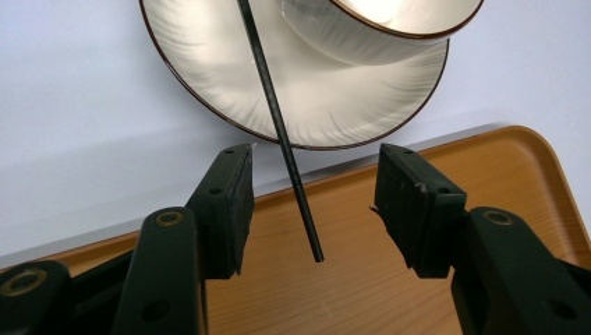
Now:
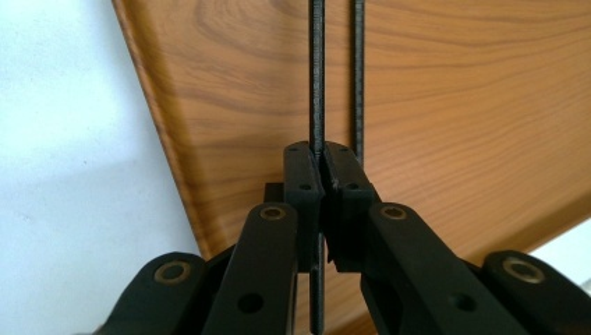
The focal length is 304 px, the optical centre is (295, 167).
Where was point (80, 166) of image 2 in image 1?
out of view
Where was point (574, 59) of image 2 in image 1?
out of view
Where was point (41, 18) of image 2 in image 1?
out of view
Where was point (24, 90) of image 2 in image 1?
out of view
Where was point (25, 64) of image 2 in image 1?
out of view
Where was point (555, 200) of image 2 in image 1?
out of view
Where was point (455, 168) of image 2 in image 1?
out of view
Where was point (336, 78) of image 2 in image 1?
out of view
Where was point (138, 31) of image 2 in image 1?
out of view
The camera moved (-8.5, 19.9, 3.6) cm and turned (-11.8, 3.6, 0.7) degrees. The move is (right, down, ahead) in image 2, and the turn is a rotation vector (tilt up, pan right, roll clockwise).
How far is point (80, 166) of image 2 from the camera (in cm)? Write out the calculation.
Match in image 1: out of view, so can't triangulate
Depth by eye ≈ 10.0 cm
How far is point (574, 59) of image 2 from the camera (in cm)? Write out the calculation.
Match in image 1: out of view, so can't triangulate
Depth by eye ≈ 17.0 cm
